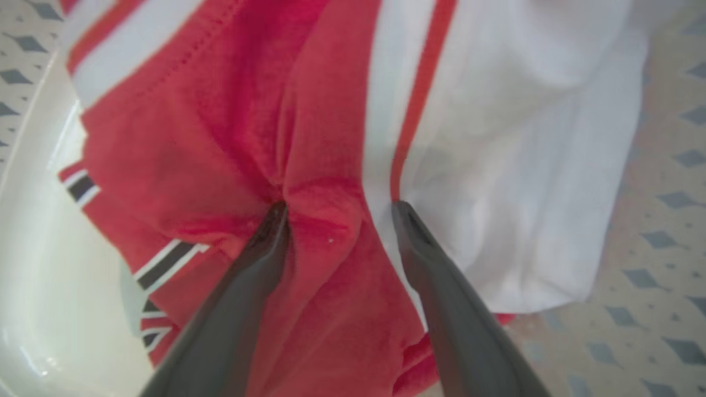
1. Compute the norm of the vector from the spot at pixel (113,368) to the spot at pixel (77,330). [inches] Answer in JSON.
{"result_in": 1.1}
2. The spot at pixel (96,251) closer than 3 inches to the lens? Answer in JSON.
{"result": false}
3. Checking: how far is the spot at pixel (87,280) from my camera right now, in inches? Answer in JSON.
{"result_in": 5.1}
